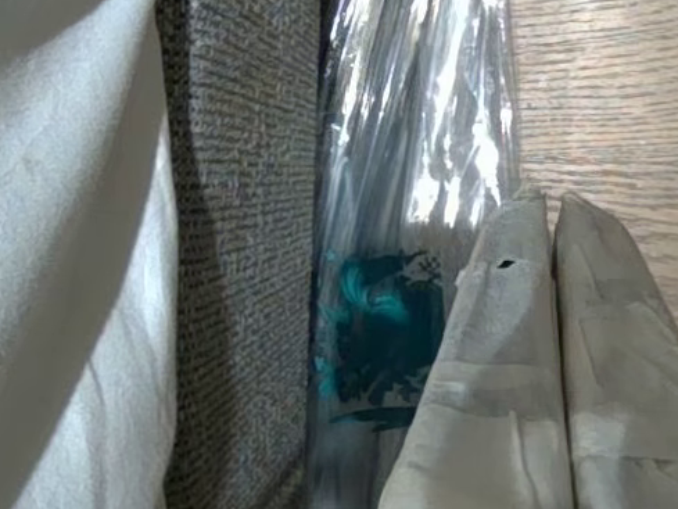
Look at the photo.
Q1. how far away is the spot at <490, 156> from the camera in this shot
A1. about 53.6cm

Q2. how far away is the spot at <92, 56> from the camera in this shot
A2. about 21.5cm

Q3. how far away is the spot at <179, 52> from the camera in this shot
A3. about 27.2cm

Q4. how far away is the spot at <75, 183> from the camera in this shot
A4. about 20.7cm

Q5. how far away is the spot at <118, 85> from the camera in this shot
A5. about 22.2cm

Q6. how far away is the spot at <423, 186> from the camera in this shot
A6. about 52.0cm

